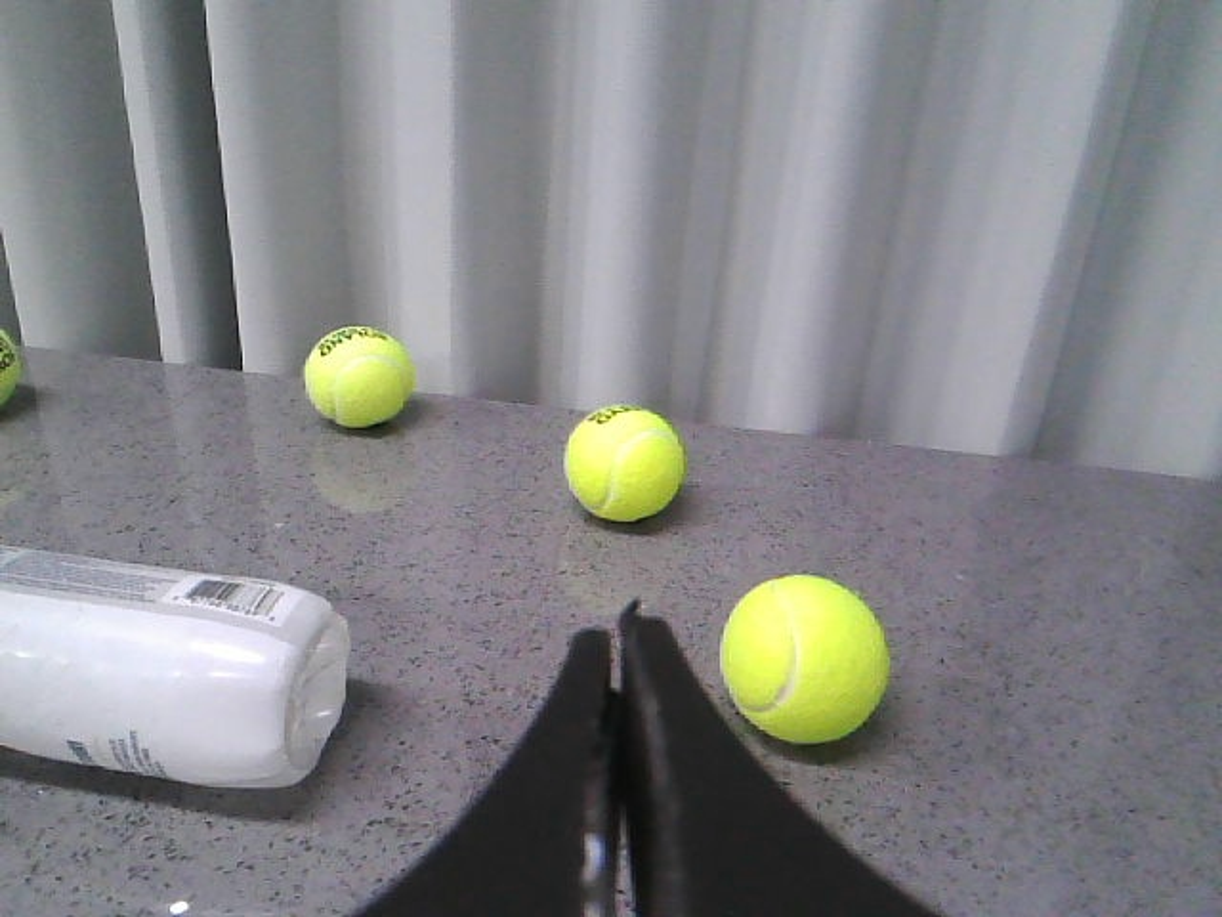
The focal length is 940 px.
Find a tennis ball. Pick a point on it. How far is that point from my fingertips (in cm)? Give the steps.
Where the fingertips would meet: pixel (629, 694), depth ~ 11.7 cm
Tennis ball: pixel (804, 644), depth ~ 35.6 cm
Forward = object depth - fingertip depth = 35.6 - 11.7 = 23.9 cm
Right of the fingertips ~ 7.3 cm
Down from the fingertips ~ 4.7 cm
Straight-line distance = sqrt(forward**2 + right**2 + down**2) = sqrt(23.9**2 + 7.3**2 + 4.7**2) = 25.4 cm
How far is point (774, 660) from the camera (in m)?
0.359
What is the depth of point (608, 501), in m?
0.510
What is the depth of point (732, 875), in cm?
6.5
